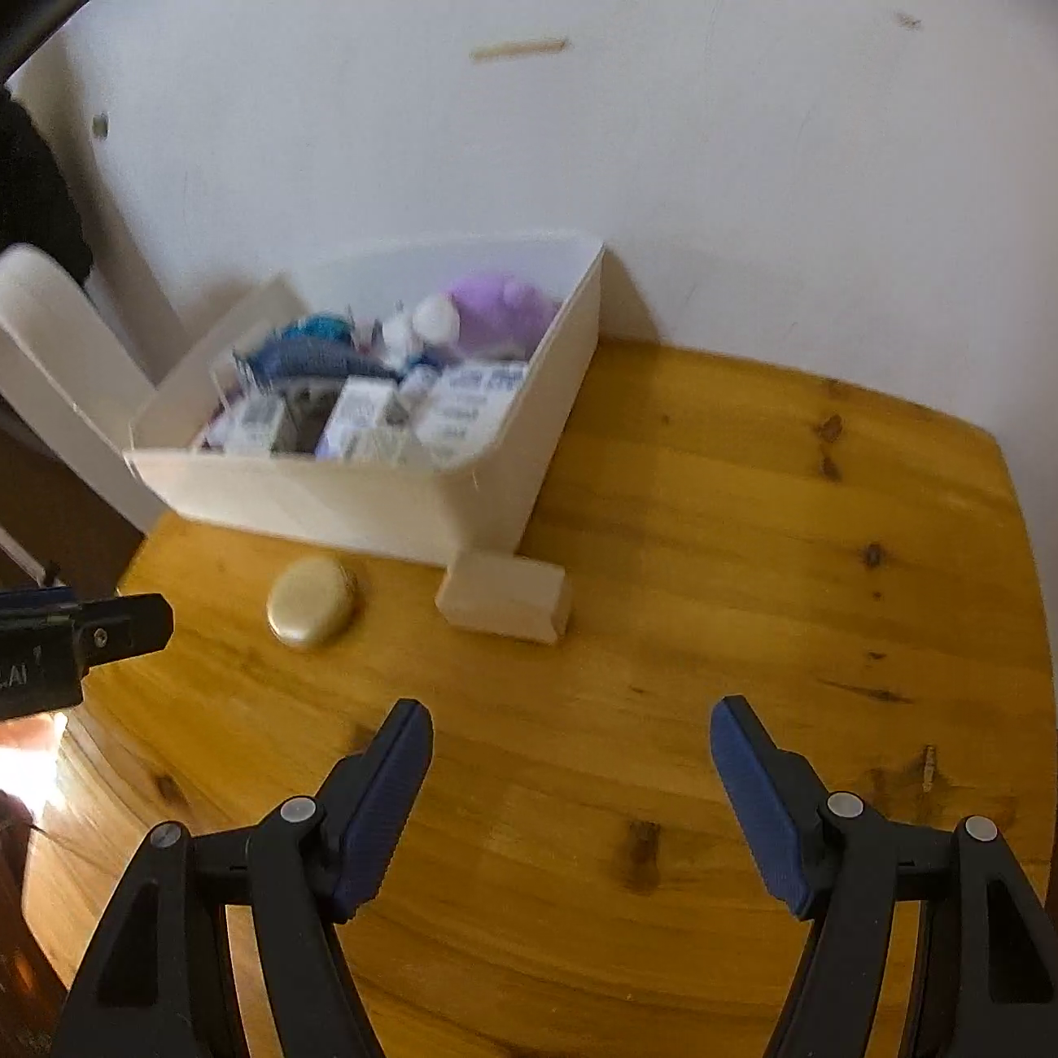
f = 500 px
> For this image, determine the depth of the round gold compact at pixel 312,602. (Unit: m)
0.242
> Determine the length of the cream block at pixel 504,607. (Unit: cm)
5.8
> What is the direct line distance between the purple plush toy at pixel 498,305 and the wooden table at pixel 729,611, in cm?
22.2
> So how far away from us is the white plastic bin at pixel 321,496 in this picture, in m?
0.224
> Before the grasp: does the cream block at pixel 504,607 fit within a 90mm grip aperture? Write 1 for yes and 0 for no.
1
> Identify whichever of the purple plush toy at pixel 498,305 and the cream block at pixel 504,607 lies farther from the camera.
purple plush toy
